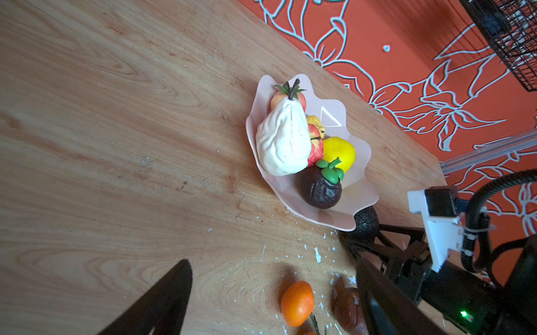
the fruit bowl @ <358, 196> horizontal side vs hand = right
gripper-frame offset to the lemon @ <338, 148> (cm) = right 10.8, down 3.0, forward 21.8
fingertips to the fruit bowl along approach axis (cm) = 19.1
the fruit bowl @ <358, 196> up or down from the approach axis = down
